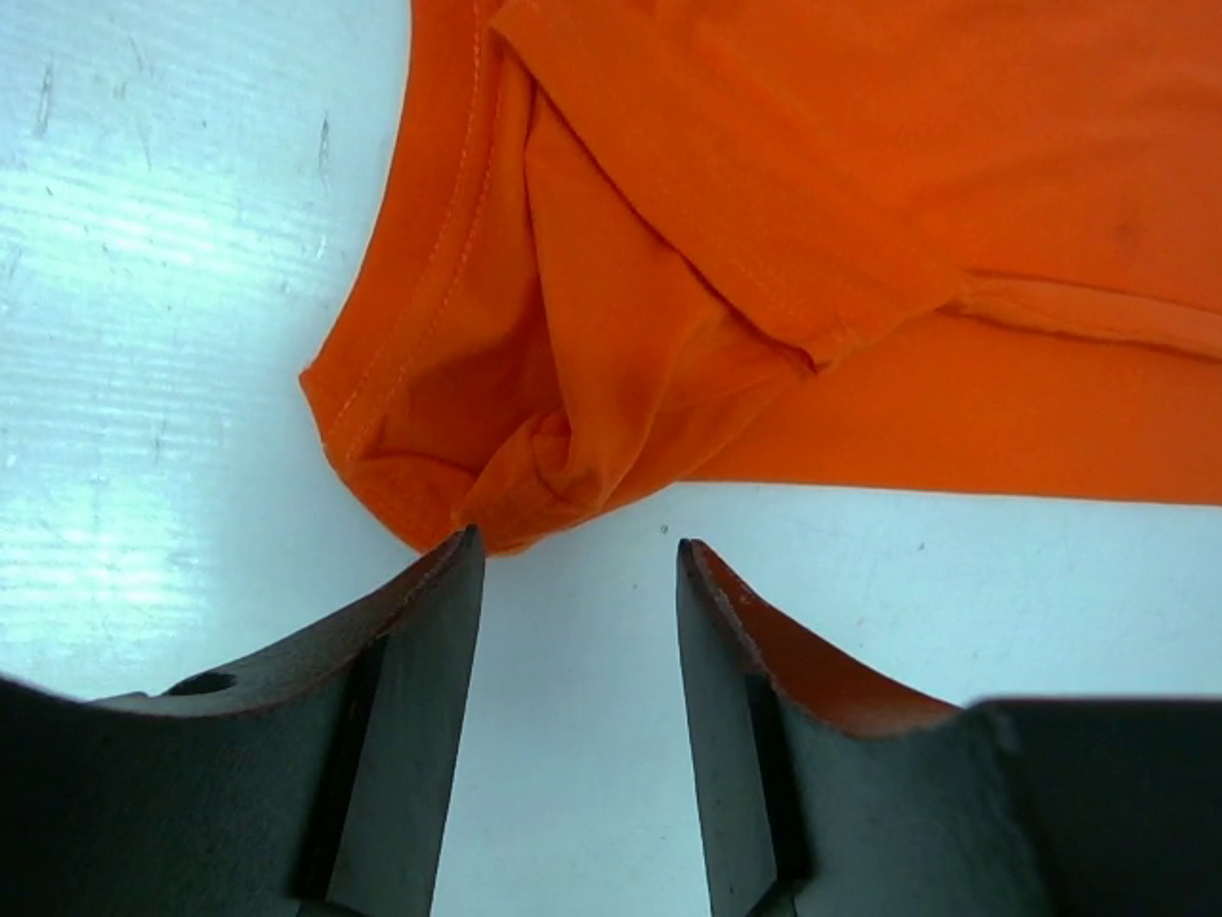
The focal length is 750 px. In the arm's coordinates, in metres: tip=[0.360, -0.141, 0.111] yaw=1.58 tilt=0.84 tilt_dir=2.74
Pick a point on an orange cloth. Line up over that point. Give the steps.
Orange cloth: pixel (697, 239)
Where the gripper would land: (506, 506)
Gap right in the image ≈ 0.076 m
Gap up in the image ≈ 0.078 m
Image right, in the arm's axes = (cos(yaw), sin(yaw)) = (cos(1.58), sin(1.58)) = (-0.009, 1.000)
Image up, in the arm's axes = (-sin(yaw), cos(yaw)) = (-1.000, -0.009)
Move = gap right × image right + gap up × image up = 0.076 × (-0.009, 1.000) + 0.078 × (-1.000, -0.009) = (-0.079, 0.075) m
Goal = tip + move = (0.360, -0.141) + (-0.079, 0.075) = (0.281, -0.066) m
Length of the move = √((-0.079)² + 0.075²) = 0.109 m
Lined up before moving (within 0.02 m)? 0.109 ≥ 0.02, so no
